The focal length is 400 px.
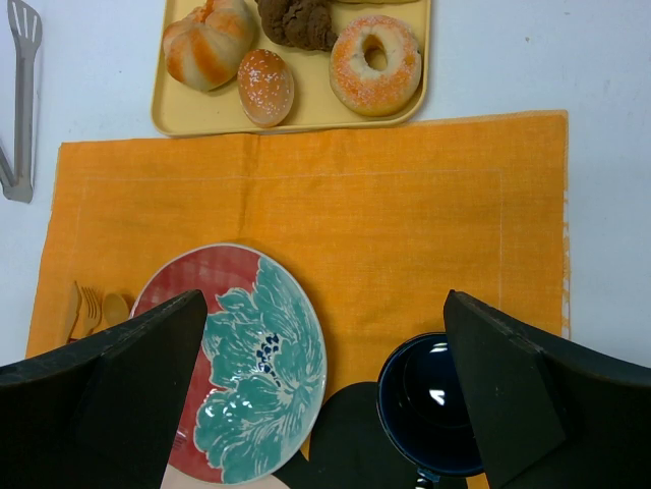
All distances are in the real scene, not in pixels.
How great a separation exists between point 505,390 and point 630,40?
0.37m

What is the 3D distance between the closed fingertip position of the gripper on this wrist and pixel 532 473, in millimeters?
83

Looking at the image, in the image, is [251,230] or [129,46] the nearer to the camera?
[251,230]

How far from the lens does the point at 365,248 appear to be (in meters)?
0.36

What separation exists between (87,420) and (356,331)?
0.947 feet

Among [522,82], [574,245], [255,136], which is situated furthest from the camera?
[255,136]

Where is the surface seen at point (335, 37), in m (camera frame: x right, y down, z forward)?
(0.013, -0.198, 0.385)

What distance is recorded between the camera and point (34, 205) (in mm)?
506

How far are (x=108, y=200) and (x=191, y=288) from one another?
168 mm

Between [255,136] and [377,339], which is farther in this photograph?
[255,136]

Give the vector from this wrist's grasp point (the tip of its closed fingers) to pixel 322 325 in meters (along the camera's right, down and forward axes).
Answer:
(0.001, 0.053, 0.210)

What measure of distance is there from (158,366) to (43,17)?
662 mm

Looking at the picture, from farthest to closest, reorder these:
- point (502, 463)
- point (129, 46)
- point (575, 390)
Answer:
point (129, 46)
point (502, 463)
point (575, 390)

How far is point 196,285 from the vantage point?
0.40m

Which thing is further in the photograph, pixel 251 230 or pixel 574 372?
pixel 251 230

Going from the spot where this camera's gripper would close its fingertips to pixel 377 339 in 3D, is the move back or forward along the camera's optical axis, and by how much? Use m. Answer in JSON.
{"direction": "forward", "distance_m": 0.198}

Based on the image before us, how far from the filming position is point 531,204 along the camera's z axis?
32.7cm

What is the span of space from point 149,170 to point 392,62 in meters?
0.29

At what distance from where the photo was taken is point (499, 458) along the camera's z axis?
0.10 meters

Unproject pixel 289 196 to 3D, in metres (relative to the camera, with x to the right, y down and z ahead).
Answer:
(-0.032, -0.046, 0.394)

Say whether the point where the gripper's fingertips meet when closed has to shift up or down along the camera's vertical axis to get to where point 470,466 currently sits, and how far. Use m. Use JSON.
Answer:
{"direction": "down", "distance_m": 0.117}

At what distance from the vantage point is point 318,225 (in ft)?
1.25

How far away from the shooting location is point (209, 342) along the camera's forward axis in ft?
1.28

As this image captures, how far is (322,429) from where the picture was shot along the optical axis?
0.35 meters

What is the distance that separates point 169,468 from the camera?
0.39m

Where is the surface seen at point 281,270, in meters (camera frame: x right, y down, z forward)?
(-0.036, 0.025, 0.360)

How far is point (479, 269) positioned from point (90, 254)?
0.42 meters
